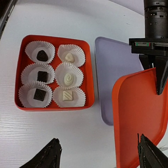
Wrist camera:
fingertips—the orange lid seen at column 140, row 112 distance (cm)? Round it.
10

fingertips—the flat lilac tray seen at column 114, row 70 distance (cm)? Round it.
34

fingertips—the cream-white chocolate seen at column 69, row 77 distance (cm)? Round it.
25

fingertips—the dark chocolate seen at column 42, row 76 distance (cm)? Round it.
25

